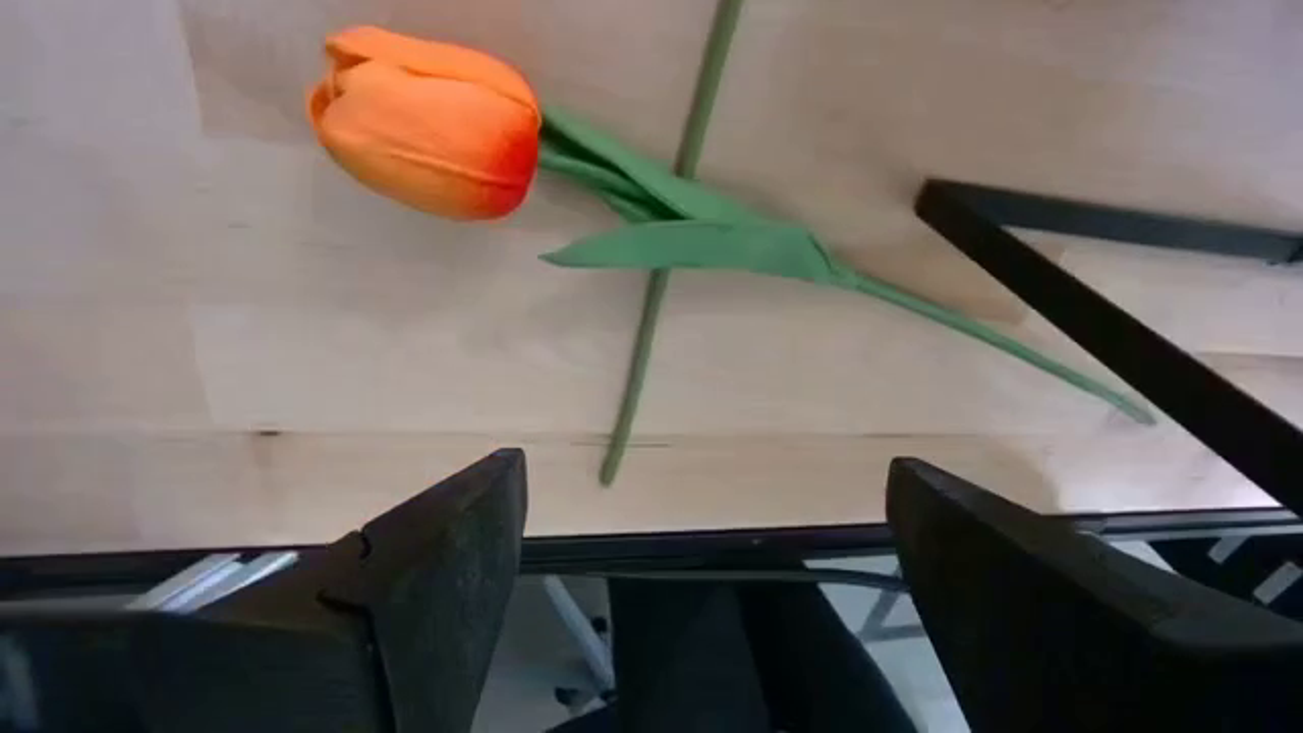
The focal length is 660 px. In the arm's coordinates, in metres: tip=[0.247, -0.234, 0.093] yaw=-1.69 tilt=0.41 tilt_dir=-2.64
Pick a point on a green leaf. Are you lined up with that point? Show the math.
Green leaf: at (695, 202)
Where the gripper would land: (608, 231)
Error right in the image ≈ 0.021 m
Error up in the image ≈ 0.012 m
Image right, in the arm's axes = (cos(yaw), sin(yaw)) = (cos(-1.69), sin(-1.69)) = (-0.119, -0.993)
Image up, in the arm's axes = (-sin(yaw), cos(yaw)) = (0.993, -0.119)
Move = error right · image right + error up · image up = 0.021 · (-0.119, -0.993) + 0.012 · (0.993, -0.119) = (0.009, -0.022) m
Target = tip + move = (0.247, -0.234) + (0.009, -0.022) = (0.256, -0.256) m
Distance to move = √(0.009² + (-0.022)²) = 0.024 m
Lined up (within 0.02 m)? 0.024 ≥ 0.02, so no
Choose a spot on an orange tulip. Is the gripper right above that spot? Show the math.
Orange tulip: at (422, 110)
Where the gripper would land: (608, 231)
Error right in the image ≈ -0.039 m
Error up in the image ≈ 0.046 m
Image right, in the arm's axes = (cos(yaw), sin(yaw)) = (cos(-1.69), sin(-1.69)) = (-0.119, -0.993)
Image up, in the arm's axes = (-sin(yaw), cos(yaw)) = (0.993, -0.119)
Move = error right · image right + error up · image up = -0.039 · (-0.119, -0.993) + 0.046 · (0.993, -0.119) = (0.050, 0.033) m
Target = tip + move = (0.247, -0.234) + (0.050, 0.033) = (0.297, -0.201) m
Distance to move = √(0.050² + 0.033²) = 0.060 m
Lined up (within 0.02 m)? 0.060 ≥ 0.02, so no
